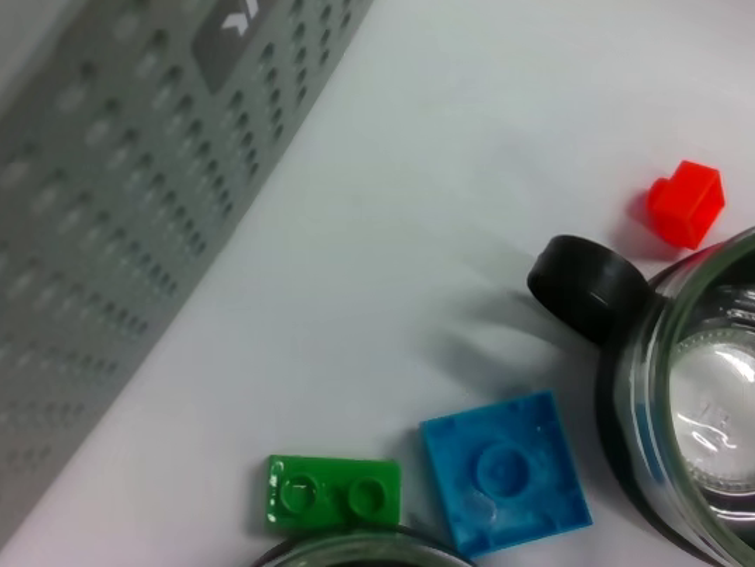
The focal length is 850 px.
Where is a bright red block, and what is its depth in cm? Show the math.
Pixel: (685, 202)
Edges: (661, 238), (706, 167)
Span in pixels = √((706 − 661)² + (238 − 167)²) = 84 px
Physical span ≈ 2.1 cm
Depth = focal length × physical span ÷ span in pixels = 850 × 2.1 ÷ 84 = 21.2 cm
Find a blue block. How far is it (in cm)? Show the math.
Pixel: (501, 458)
Edges: (440, 492), (569, 455)
Span in pixels = √((569 − 440)² + (492 − 455)²) = 134 px
Physical span ≈ 3.2 cm
Depth = focal length × physical span ÷ span in pixels = 850 × 3.2 ÷ 134 = 20.3 cm
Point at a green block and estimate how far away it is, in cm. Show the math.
Pixel: (315, 493)
Edges: (268, 492), (400, 498)
Span in pixels = √((400 − 268)² + (498 − 492)²) = 132 px
Physical span ≈ 3.1 cm
Depth = focal length × physical span ÷ span in pixels = 850 × 3.1 ÷ 132 = 20.0 cm
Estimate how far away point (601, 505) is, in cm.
20.7
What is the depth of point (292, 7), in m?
0.16
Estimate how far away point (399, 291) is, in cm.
21.7
